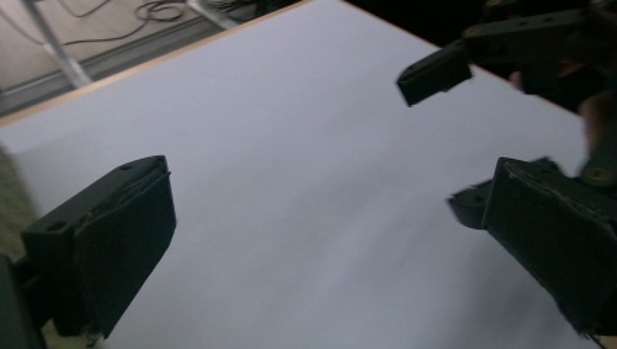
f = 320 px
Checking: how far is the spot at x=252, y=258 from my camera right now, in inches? 9.7 in
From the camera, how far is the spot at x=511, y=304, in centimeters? 23.5 cm
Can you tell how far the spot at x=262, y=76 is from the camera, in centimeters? 38.9 cm
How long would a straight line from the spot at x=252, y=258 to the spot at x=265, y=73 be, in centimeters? 24.1 cm
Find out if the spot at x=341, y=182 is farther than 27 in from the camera no
